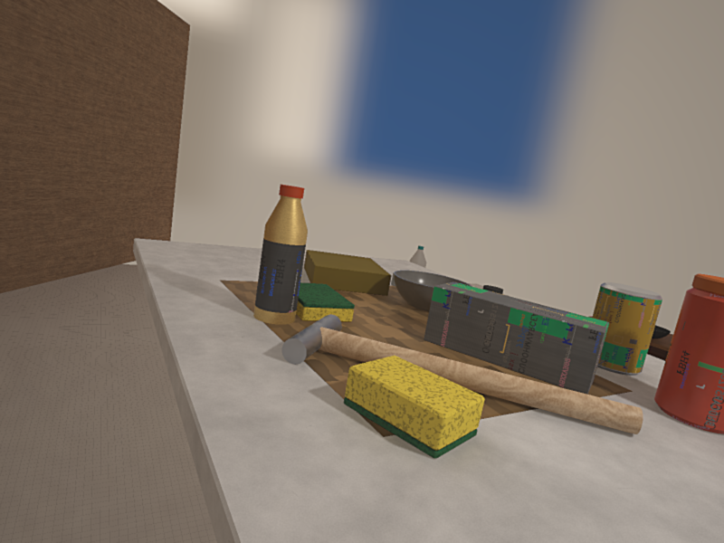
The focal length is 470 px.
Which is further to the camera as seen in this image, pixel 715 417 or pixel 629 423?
pixel 715 417

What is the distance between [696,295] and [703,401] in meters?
0.106

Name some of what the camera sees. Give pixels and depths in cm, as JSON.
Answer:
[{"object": "sponge", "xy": [414, 404], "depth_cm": 34.9}, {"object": "bottle", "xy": [281, 259], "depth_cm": 56.2}, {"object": "can", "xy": [626, 326], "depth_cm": 59.9}, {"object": "box", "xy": [347, 272], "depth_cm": 81.1}]

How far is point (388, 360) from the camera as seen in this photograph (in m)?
0.421

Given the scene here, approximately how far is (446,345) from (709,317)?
27.7 cm

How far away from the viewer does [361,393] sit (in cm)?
38.4

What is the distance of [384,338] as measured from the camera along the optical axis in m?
0.592

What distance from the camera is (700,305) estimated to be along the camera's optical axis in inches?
18.58

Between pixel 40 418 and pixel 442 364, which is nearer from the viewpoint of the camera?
pixel 442 364

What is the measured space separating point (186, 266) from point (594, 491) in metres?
0.684

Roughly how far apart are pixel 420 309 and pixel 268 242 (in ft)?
1.018

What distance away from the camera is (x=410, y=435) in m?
0.354

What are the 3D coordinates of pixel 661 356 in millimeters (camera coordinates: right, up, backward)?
(1226, -347, -1911)

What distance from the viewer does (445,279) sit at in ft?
2.781

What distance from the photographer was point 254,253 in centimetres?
102.9

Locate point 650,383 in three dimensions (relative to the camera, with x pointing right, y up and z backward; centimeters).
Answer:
(36.8, -14.3, -59.6)

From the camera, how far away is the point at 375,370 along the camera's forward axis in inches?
15.47

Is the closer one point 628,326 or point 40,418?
point 628,326
